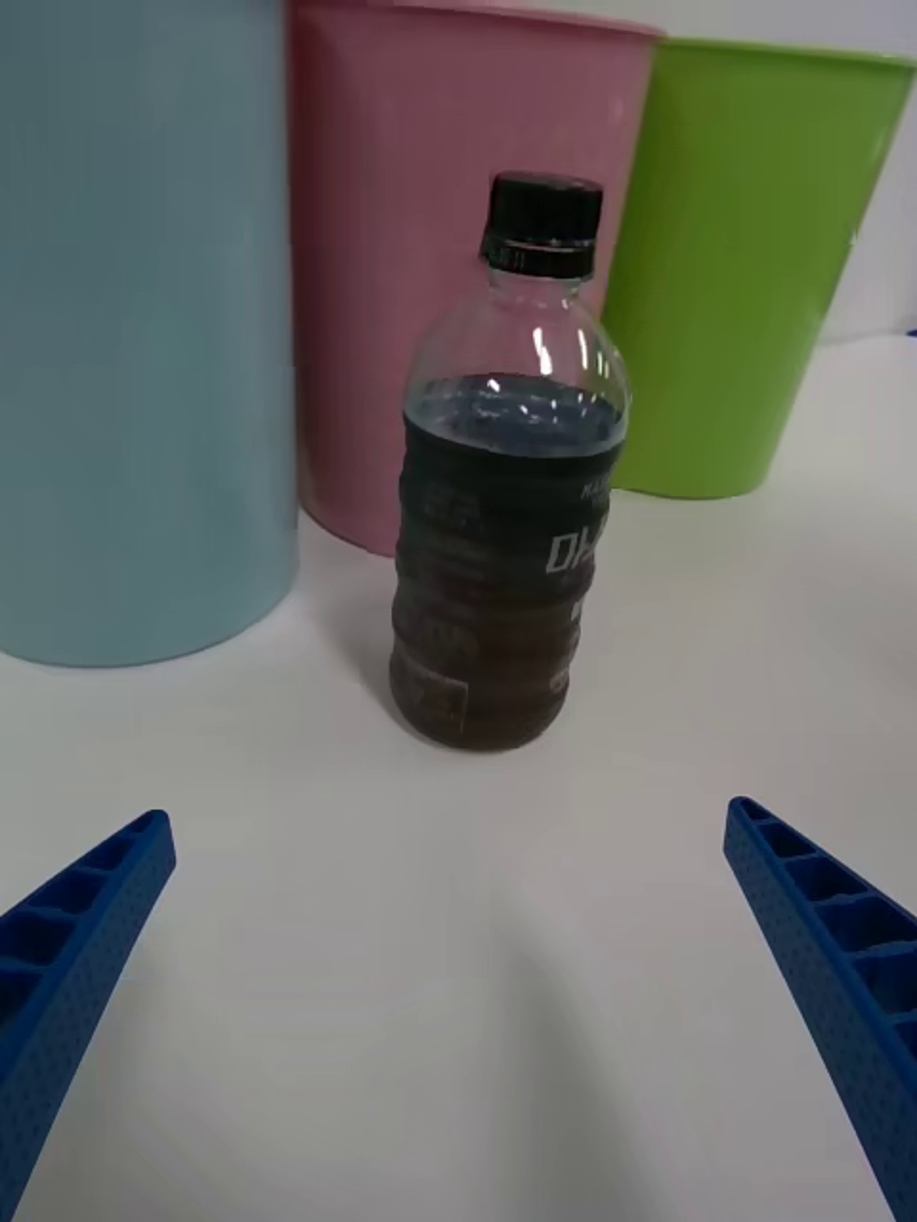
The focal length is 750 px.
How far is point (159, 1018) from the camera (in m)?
0.193
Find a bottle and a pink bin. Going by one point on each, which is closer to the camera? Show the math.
Bottle: at (514, 426), depth ≈ 20.5 cm
Pink bin: at (396, 142), depth ≈ 27.1 cm
Comparison: 20.5 < 27.1
Closer: bottle
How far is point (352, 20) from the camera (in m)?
0.253
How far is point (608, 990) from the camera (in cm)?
20.5
